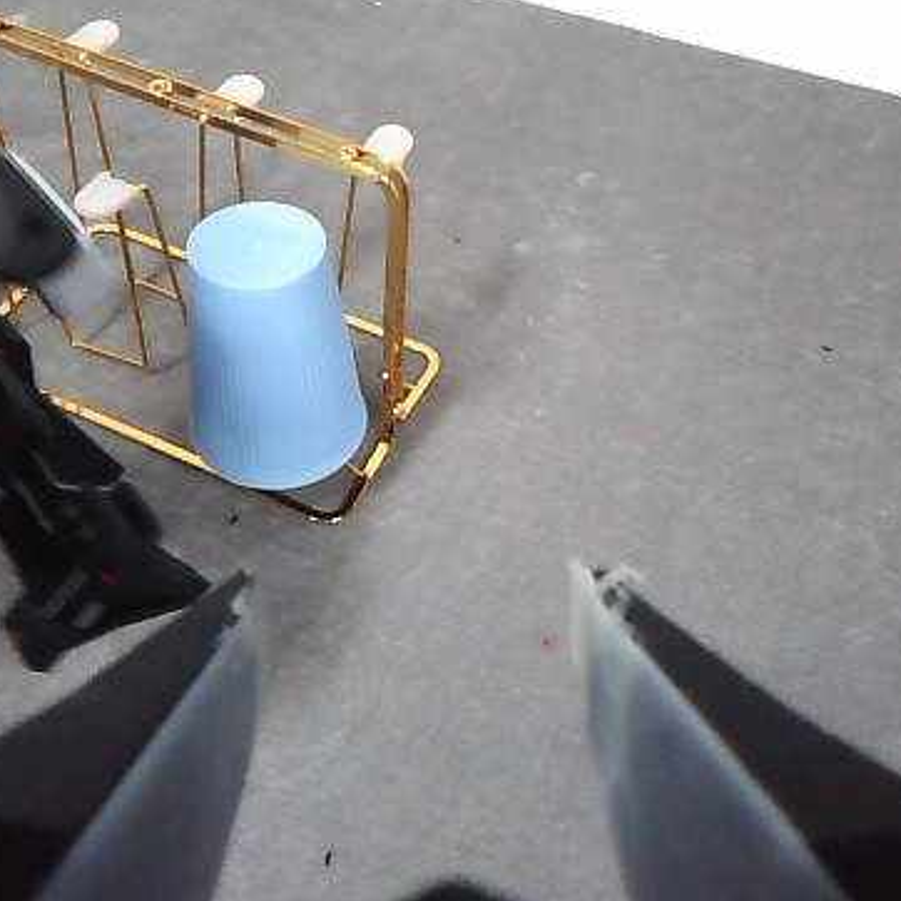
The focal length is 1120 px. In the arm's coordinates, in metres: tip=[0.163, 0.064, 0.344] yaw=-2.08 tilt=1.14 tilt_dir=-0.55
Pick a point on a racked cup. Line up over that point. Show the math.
Racked cup: at (275, 349)
Spot straight below the gripper: below the picture
Offset right in the picture ≈ -0.046 m
Offset up in the picture ≈ 0.245 m
Picture right, in the arm's axes = (cos(yaw), sin(yaw)) = (cos(-2.08), sin(-2.08)) = (-0.487, -0.873)
Picture up, in the arm's axes = (-sin(yaw), cos(yaw)) = (0.873, -0.487)
Move = offset right * picture right + offset up * picture up = -0.046 * (-0.487, -0.873) + 0.245 * (0.873, -0.487) = (0.236, -0.079) m
New position = tip + move = (0.163, 0.064) + (0.236, -0.079) = (0.399, -0.015) m
Distance to move = sqrt(0.236^2 + (-0.079)^2) = 0.249 m
Lined up before moving (within 0.02 m)? 0.249 >= 0.02, so no
